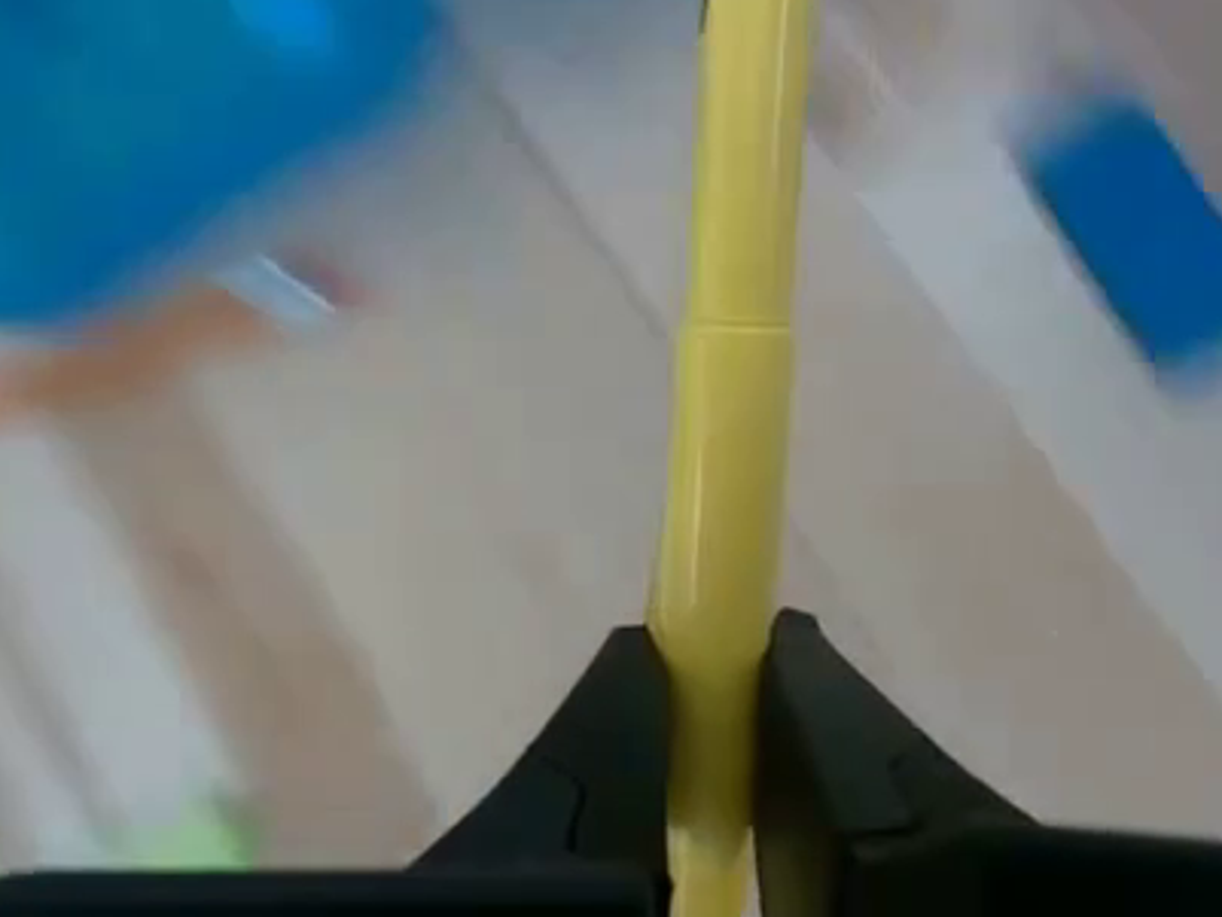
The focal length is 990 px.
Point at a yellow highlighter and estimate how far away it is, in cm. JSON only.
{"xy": [735, 333], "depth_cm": 8.9}
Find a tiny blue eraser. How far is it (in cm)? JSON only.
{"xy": [1141, 223], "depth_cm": 16.7}
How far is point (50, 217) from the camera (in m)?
0.236
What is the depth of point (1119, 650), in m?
0.173
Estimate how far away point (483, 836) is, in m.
0.062
